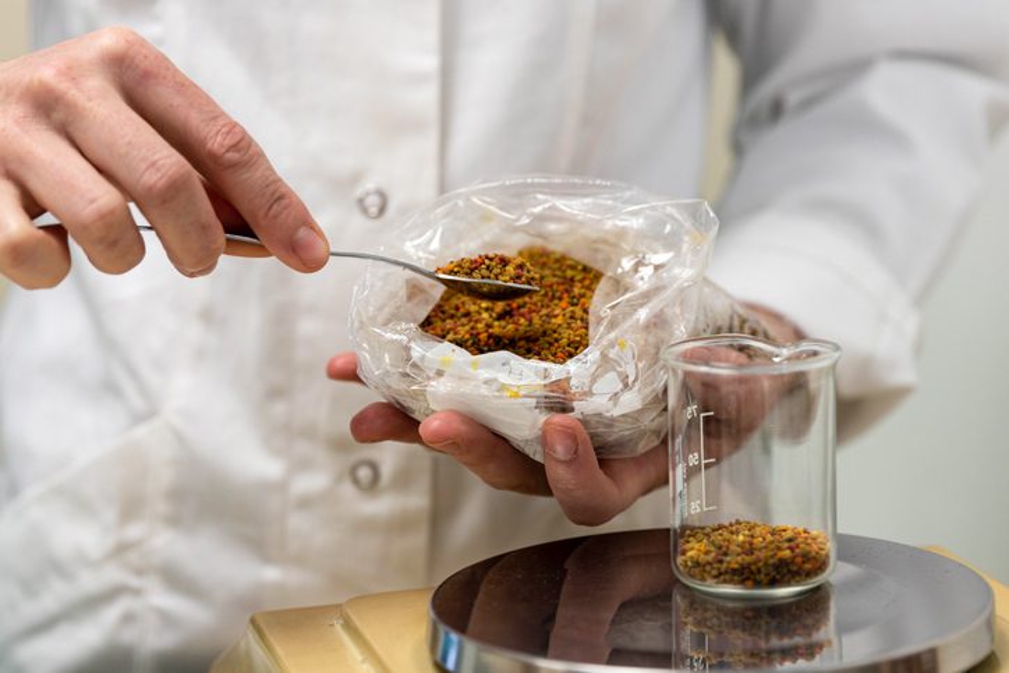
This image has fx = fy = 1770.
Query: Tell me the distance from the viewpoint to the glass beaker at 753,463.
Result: 48.8 centimetres.
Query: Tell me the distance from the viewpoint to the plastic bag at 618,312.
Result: 52.0 centimetres.
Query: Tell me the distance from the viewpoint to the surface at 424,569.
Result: 59.4 centimetres.
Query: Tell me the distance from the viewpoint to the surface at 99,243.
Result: 46.1 centimetres.
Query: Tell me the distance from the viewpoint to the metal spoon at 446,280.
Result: 53.6 centimetres.
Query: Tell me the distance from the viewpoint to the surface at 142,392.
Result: 57.9 centimetres.
